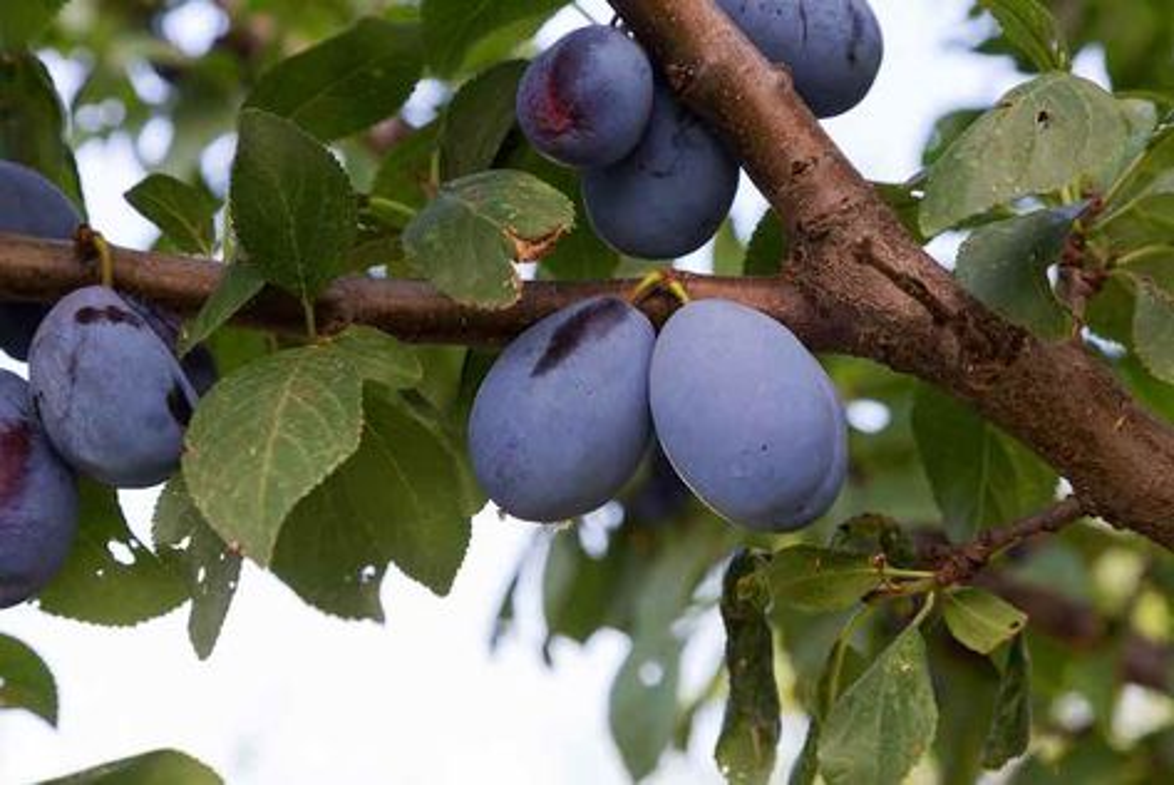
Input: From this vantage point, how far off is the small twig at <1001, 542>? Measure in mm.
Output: 586mm
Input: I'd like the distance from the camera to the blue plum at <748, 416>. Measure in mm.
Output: 529mm
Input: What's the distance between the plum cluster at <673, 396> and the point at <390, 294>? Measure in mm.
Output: 62mm
